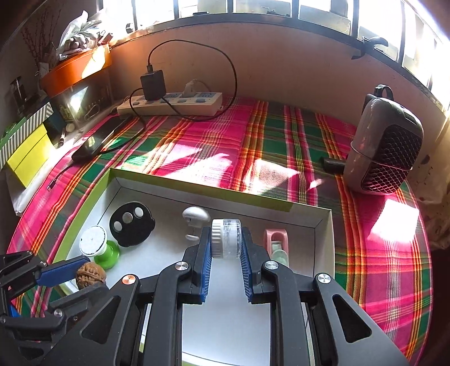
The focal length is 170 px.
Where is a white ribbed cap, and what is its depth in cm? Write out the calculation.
Location: (226, 240)
Endpoints: (226, 218), (226, 259)
Size in the image = 259 − 218 = 41 px
True size ≈ 2.7 cm
Distance from the camera = focal length × true size ÷ size in the image = 170 × 2.7 ÷ 41 = 11.2 cm
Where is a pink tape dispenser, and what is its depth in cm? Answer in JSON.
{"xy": [276, 241], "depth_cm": 13.2}
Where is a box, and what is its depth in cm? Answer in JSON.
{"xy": [225, 323], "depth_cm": 10.8}
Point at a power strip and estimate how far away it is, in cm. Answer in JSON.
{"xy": [185, 107], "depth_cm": 30.5}
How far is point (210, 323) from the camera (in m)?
0.108
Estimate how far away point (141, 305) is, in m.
0.061
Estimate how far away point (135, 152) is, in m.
0.245
